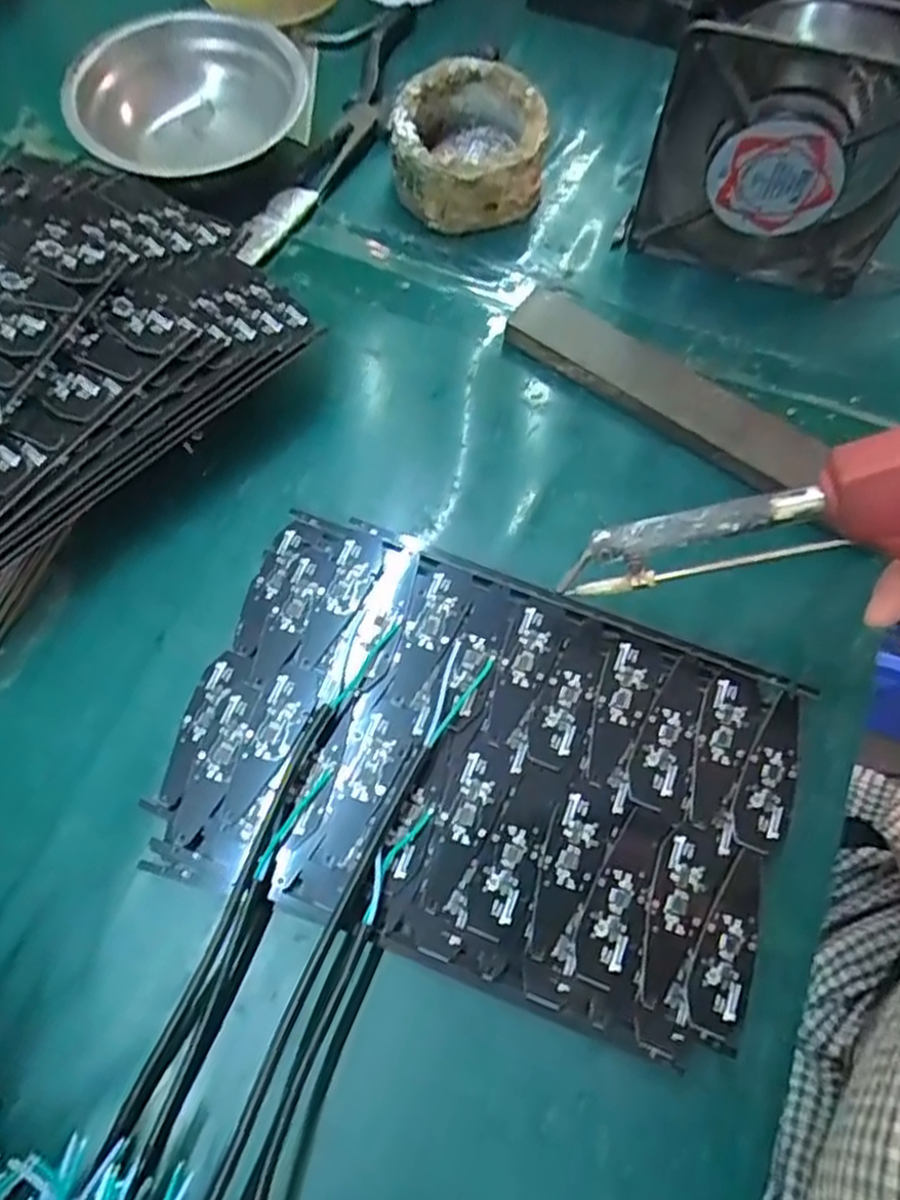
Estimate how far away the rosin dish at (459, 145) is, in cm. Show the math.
Edges: (465, 54), (464, 234)
Physical size ≈ 9.9 cm
Apparent size = √((465 - 464)² + (234 - 54)²) = 180 px
Focal length ≈ 770 px
Depth = focal length · physical size / apparent size = 770 · 9.9 / 180 = 42.4 cm
